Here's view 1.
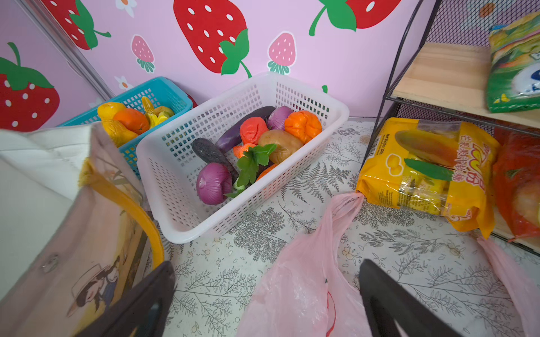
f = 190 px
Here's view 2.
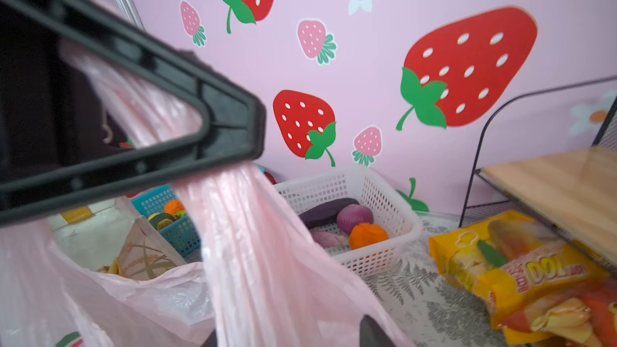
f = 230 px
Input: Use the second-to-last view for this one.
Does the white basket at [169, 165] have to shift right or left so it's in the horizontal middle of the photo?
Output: right
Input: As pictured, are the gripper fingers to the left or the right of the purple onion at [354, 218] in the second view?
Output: left
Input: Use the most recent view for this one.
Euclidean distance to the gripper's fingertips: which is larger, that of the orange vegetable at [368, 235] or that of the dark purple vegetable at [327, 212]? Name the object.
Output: dark purple vegetable
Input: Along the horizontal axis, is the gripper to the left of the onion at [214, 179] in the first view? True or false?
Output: false
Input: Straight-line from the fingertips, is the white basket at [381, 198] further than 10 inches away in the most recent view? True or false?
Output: true
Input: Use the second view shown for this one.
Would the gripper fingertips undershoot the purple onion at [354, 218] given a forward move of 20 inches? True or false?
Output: false
